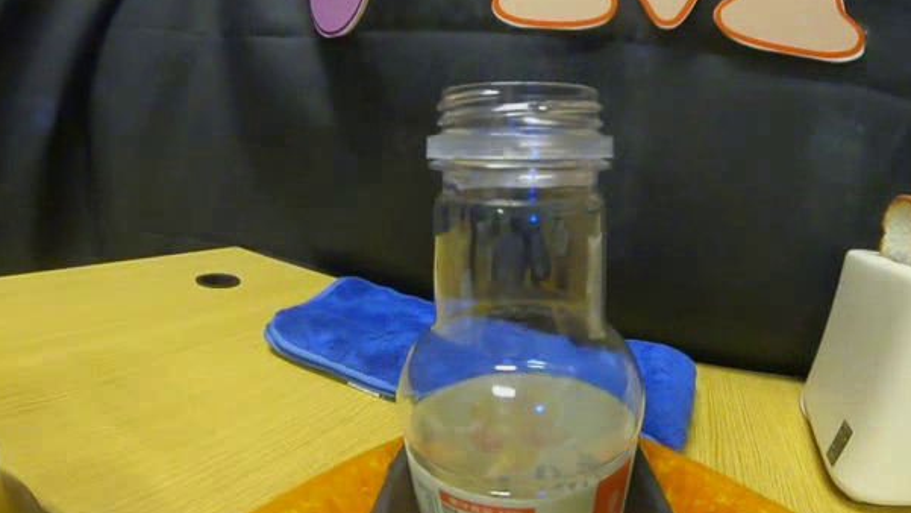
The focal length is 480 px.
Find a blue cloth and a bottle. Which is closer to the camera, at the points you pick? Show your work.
Blue cloth: at (349, 331), depth ~ 37.4 cm
Bottle: at (517, 381), depth ~ 9.1 cm
Compare the depths: 9.1 < 37.4
Closer: bottle
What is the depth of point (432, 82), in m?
0.50
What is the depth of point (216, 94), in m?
0.65
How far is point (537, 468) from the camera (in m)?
0.09
